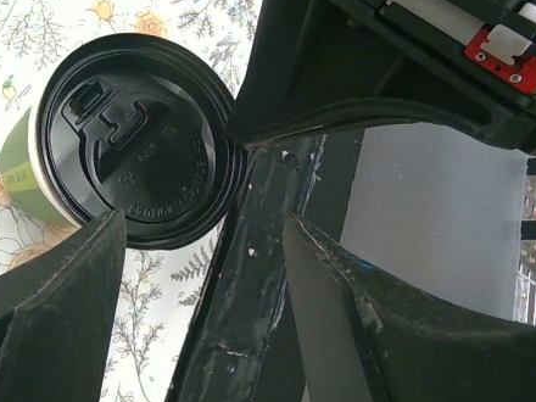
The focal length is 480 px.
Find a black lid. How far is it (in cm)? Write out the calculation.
Pixel: (133, 138)
Endpoints: (45, 90), (238, 189)
Apparent size = √((238 - 45)² + (189 - 90)²) = 217 px
Physical size ≈ 9.1 cm
Distance = focal length × physical size / apparent size = 480 × 9.1 / 217 = 20.1 cm
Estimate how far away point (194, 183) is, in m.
0.210
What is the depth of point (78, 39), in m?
0.314
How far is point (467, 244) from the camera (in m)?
0.597
